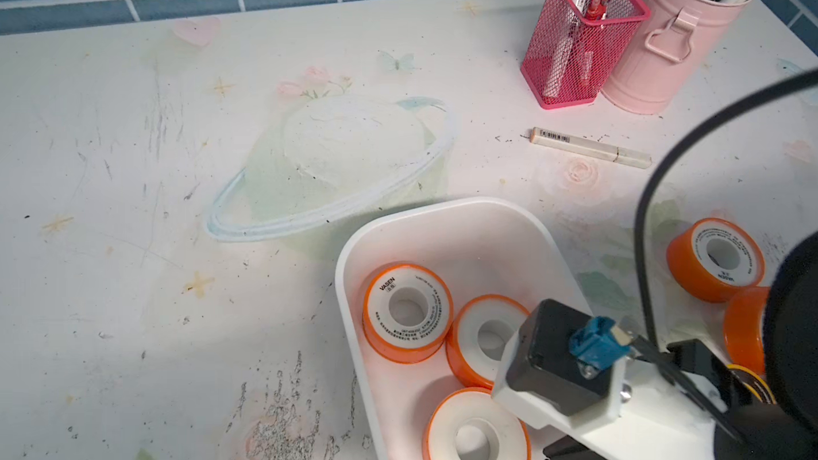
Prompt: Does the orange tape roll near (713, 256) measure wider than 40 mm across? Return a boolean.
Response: true

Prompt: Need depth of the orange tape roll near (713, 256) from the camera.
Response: around 352 mm

